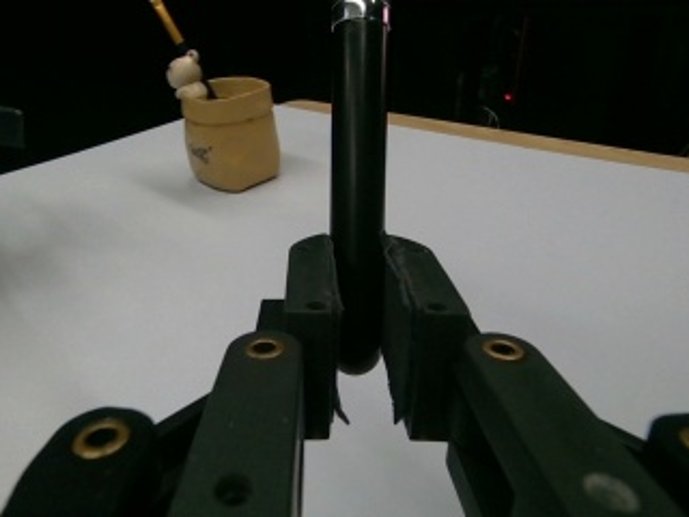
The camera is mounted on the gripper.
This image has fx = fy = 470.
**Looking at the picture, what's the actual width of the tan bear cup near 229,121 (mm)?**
Maybe 74 mm.

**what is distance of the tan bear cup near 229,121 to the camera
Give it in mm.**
Roughly 359 mm.

